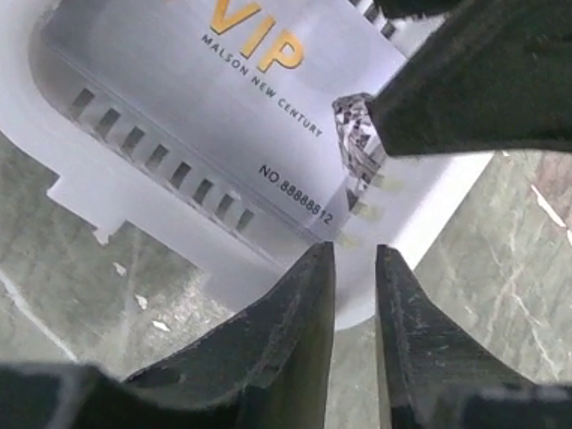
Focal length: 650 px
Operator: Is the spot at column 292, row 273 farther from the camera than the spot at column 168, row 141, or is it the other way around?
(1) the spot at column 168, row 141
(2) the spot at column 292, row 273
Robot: (1)
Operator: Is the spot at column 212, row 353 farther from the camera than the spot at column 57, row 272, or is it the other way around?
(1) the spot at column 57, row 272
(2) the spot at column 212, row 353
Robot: (1)
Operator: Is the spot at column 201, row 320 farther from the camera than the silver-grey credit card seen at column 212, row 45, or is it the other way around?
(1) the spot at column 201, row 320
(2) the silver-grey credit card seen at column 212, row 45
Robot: (1)
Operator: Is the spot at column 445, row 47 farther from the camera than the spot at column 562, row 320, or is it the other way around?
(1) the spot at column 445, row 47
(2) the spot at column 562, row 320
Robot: (2)
